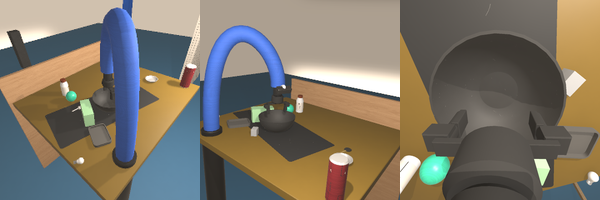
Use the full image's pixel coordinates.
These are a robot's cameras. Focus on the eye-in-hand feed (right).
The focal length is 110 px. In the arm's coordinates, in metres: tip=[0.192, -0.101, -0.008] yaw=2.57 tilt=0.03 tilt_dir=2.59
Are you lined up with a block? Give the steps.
Block: at (572, 80)
Going straight down, the gripper lands at: (498, 94)
Offset right in the picture ≈ 0.112 m
Offset up in the picture ≈ 0.031 m
Picture right, in the arm's axes = (cos(yaw), sin(yaw)) = (cos(2.57), sin(2.57)) = (-0.841, 0.541)
Picture up, in the arm's axes = (-sin(yaw), cos(yaw)) = (-0.541, -0.841)
Move = offset right × picture right + offset up × picture up = 0.112 × (-0.841, 0.541) + 0.031 × (-0.541, -0.841) = (-0.111, 0.035) m
New position = tip + move = (0.192, -0.101) + (-0.111, 0.035) = (0.081, -0.066) m
Distance to move = √((-0.111)² + 0.035²) = 0.116 m
Lined up (within 0.02 m)? 0.116 ≥ 0.02, so no
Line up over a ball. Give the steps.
Ball: at (434, 169)
Going straight down, the gripper lands at: (498, 94)
Offset right in the picture ≈ -0.128 m
Offset up in the picture ≈ -0.145 m
Picture right, in the arm's axes = (cos(yaw), sin(yaw)) = (cos(2.57), sin(2.57)) = (-0.841, 0.541)
Picture up, in the arm's axes = (-sin(yaw), cos(yaw)) = (-0.541, -0.841)
Move = offset right × picture right + offset up × picture up = -0.128 × (-0.841, 0.541) + (-0.145) × (-0.541, -0.841) = (0.186, 0.053) m
New position = tip + move = (0.192, -0.101) + (0.186, 0.053) = (0.378, -0.048) m
Distance to move = √(0.186² + 0.053²) = 0.193 m
Lined up before the move (within 0.02 m)? 0.193 ≥ 0.02, so no
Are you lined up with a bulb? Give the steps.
Bulb: at (592, 177)
Going straight down, the gripper lands at: (498, 94)
Offset right in the picture ≈ 0.233 m
Offset up in the picture ≈ -0.218 m
Picture right, in the arm's axes = (cos(yaw), sin(yaw)) = (cos(2.57), sin(2.57)) = (-0.841, 0.541)
Picture up, in the arm's axes = (-sin(yaw), cos(yaw)) = (-0.541, -0.841)
Move = offset right × picture right + offset up × picture up = 0.233 × (-0.841, 0.541) + (-0.218) × (-0.541, -0.841) = (-0.078, 0.309) m
New position = tip + move = (0.192, -0.101) + (-0.078, 0.309) = (0.114, 0.208) m
Distance to move = √((-0.078)² + 0.309²) = 0.319 m
Lined up (within 0.02 m)? 0.319 ≥ 0.02, so no
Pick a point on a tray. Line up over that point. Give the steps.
Tray: at (581, 142)
Going straight down, the gripper lands at: (498, 94)
Offset right in the picture ≈ 0.186 m
Offset up in the picture ≈ -0.116 m
Picture right, in the arm's axes = (cos(yaw), sin(yaw)) = (cos(2.57), sin(2.57)) = (-0.841, 0.541)
Picture up, in the arm's axes = (-sin(yaw), cos(yaw)) = (-0.541, -0.841)
Move = offset right × picture right + offset up × picture up = 0.186 × (-0.841, 0.541) + (-0.116) × (-0.541, -0.841) = (-0.094, 0.198) m
New position = tip + move = (0.192, -0.101) + (-0.094, 0.198) = (0.098, 0.097) m
Distance to move = √((-0.094)² + 0.198²) = 0.219 m
Lined up before the move (within 0.02 m)? 0.219 ≥ 0.02, so no
